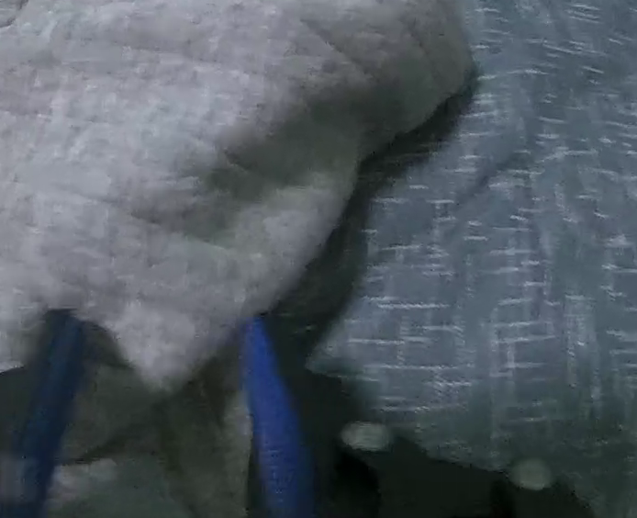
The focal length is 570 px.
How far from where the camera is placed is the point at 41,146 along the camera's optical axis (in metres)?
0.121

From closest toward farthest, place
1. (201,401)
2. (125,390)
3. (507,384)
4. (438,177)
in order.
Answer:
(125,390) < (201,401) < (507,384) < (438,177)

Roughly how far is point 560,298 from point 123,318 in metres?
0.139

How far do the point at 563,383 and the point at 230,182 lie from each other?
4.85 inches

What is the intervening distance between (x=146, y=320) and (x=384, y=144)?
4.12 inches

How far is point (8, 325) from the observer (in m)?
0.106

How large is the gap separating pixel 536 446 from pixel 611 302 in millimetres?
54

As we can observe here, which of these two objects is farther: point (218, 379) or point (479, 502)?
point (218, 379)

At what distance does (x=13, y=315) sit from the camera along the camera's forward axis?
0.107 m

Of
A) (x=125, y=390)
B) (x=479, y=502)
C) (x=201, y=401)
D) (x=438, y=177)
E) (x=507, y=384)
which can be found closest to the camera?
(x=479, y=502)

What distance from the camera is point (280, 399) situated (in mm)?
92

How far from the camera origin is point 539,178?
0.195 m

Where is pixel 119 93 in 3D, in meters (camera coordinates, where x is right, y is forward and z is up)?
(-0.047, 0.126, 0.040)

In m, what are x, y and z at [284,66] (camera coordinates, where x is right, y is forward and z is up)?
(-0.007, 0.130, 0.046)

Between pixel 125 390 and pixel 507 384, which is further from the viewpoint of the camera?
pixel 507 384

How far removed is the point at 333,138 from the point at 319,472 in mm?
98

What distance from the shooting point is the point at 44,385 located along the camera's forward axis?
0.084 metres

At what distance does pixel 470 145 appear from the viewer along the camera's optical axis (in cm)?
20.1

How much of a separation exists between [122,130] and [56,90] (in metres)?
0.026

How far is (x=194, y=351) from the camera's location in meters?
0.124

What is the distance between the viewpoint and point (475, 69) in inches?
8.43

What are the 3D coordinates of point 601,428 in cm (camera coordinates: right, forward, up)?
(9.4, 16.1, -5.6)
